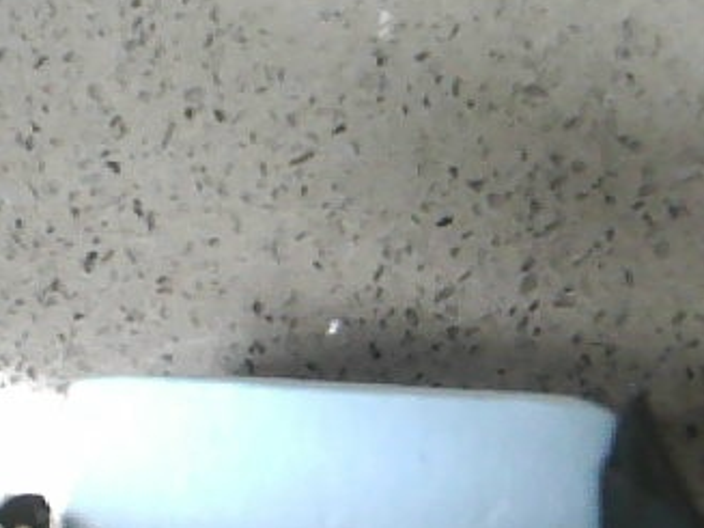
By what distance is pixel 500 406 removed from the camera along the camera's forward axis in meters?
0.113

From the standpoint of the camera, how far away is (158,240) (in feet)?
0.626

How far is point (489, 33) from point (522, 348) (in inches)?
2.20

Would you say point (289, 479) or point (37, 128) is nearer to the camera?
point (289, 479)

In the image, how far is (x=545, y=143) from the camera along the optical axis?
187mm

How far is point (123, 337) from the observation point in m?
0.189

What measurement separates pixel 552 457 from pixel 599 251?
0.079 metres

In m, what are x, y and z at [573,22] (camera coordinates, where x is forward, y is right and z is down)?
(0.189, 0.039, -0.042)

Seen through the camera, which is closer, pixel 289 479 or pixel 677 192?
pixel 289 479

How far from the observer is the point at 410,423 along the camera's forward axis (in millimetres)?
113

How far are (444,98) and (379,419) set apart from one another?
91mm

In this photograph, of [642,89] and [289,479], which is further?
[642,89]

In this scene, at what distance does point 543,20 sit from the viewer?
19.0 cm

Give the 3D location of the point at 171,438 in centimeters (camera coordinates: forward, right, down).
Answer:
(11.2, -1.9, 1.9)

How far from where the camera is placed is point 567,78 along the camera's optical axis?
0.188m

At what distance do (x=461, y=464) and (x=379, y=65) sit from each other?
98mm

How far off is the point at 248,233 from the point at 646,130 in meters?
0.072

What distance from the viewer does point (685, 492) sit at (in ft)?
0.348

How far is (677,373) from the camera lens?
0.182m

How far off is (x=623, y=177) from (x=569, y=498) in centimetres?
8.8

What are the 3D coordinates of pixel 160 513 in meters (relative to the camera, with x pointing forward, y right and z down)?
(0.110, -0.020, 0.026)
